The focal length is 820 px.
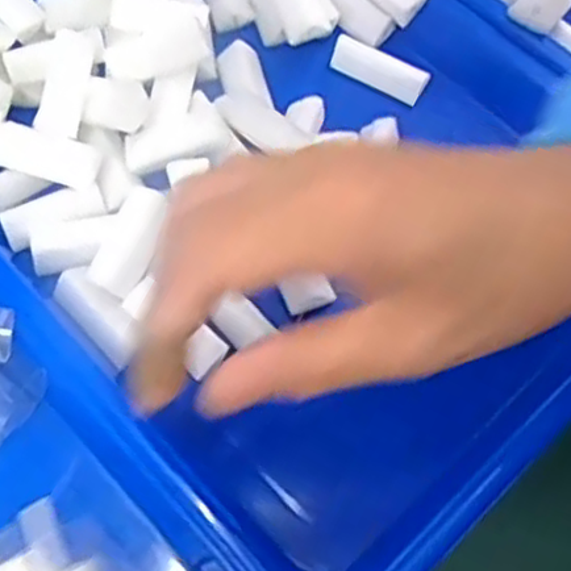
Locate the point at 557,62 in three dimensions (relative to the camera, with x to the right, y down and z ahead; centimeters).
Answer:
(12.2, -10.1, 38.7)

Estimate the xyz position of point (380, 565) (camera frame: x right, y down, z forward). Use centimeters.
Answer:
(3.4, 10.1, 30.4)

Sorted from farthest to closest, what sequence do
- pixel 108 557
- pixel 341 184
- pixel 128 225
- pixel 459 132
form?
pixel 459 132 > pixel 128 225 > pixel 108 557 > pixel 341 184

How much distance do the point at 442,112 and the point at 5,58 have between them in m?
0.206

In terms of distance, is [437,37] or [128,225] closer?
[128,225]

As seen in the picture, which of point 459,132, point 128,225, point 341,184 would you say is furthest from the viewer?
point 459,132

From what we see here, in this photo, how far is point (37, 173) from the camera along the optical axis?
0.347 metres

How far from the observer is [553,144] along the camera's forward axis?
26.0cm

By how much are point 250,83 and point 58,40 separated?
89mm

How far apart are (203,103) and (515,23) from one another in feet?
0.481

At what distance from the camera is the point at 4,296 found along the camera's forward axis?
0.328 meters

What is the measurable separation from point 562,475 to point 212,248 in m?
0.235

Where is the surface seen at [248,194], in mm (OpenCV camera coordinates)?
(-10, -24, 213)

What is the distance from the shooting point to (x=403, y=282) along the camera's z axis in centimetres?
21.8

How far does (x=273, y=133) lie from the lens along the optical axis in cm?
36.0

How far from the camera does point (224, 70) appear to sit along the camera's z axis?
0.392 metres

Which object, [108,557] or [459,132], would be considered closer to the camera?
[108,557]

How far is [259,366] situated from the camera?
0.771ft

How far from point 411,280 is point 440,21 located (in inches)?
8.76

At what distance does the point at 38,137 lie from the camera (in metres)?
0.353

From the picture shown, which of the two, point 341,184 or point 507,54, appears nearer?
point 341,184

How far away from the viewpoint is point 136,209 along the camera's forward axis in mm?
358

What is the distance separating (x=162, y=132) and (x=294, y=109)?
6.4 cm
